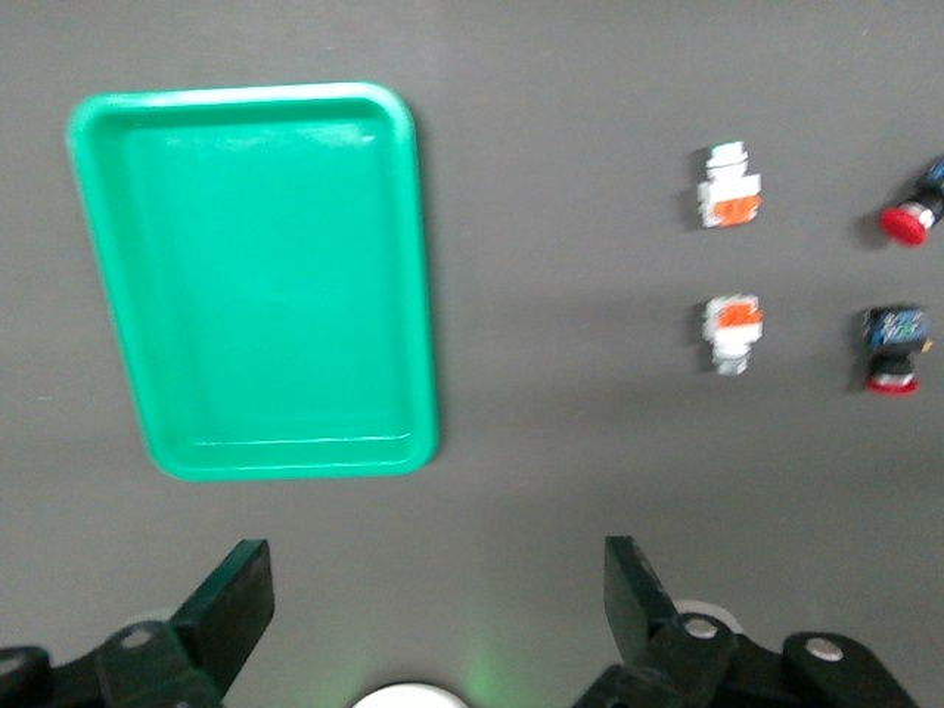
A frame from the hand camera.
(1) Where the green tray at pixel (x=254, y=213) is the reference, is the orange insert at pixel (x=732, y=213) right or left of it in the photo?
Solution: right
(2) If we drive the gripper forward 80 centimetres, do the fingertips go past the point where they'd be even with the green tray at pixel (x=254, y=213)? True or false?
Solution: true
